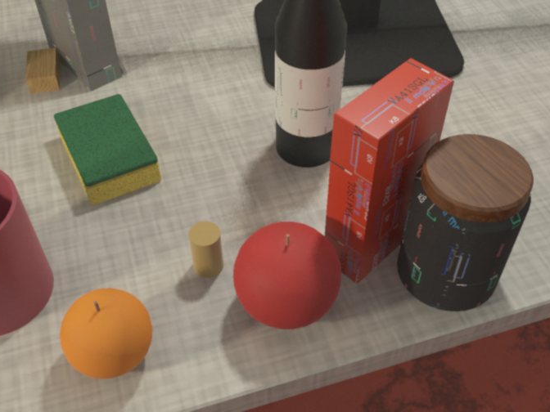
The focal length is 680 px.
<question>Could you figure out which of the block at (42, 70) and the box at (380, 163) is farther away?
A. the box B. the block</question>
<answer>B. the block</answer>
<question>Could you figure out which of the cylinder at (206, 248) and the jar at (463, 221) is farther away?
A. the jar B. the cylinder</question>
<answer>B. the cylinder</answer>
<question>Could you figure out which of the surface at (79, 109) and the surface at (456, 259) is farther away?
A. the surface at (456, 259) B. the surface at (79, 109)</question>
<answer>B. the surface at (79, 109)</answer>
